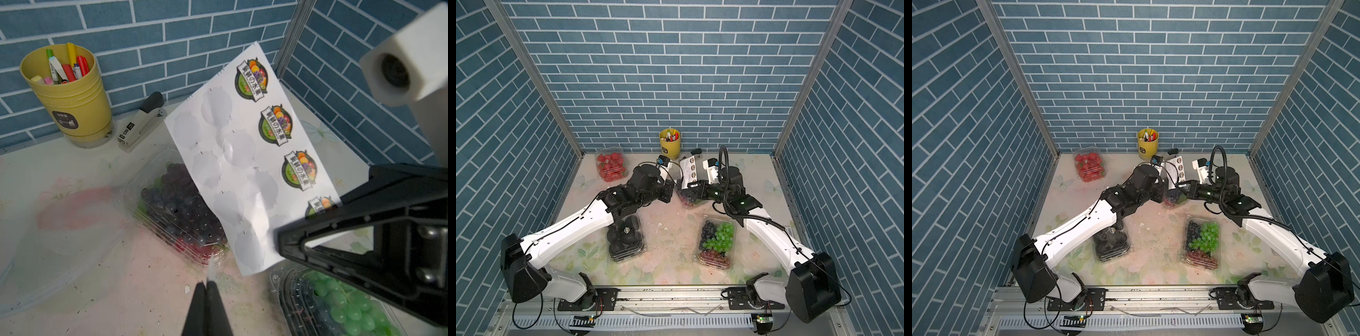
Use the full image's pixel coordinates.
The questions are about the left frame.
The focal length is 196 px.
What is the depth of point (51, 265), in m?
0.316
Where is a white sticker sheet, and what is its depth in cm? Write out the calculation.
Location: (247, 167)
Edge pixels: (198, 189), (306, 132)
Span in pixels = sqrt((306 - 198)**2 + (189 - 132)**2) = 122 px
True span ~ 8.4 cm
Depth = focal length * true span / span in pixels = 196 * 8.4 / 122 = 13.5 cm
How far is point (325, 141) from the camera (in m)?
0.560
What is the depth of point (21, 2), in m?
0.304
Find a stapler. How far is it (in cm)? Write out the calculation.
Location: (142, 122)
Edge pixels: (124, 150), (163, 97)
Span in pixels = sqrt((163 - 124)**2 + (150 - 97)**2) = 66 px
True span ~ 14.8 cm
Depth = focal length * true span / span in pixels = 196 * 14.8 / 66 = 44.0 cm
